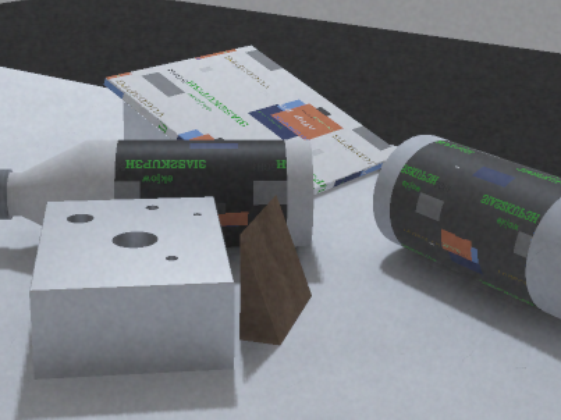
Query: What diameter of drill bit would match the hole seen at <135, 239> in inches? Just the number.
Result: 0.9
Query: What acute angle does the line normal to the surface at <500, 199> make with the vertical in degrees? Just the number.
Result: 44
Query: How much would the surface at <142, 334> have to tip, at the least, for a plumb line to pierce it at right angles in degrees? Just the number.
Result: 90
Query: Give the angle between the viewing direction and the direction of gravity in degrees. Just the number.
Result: 70
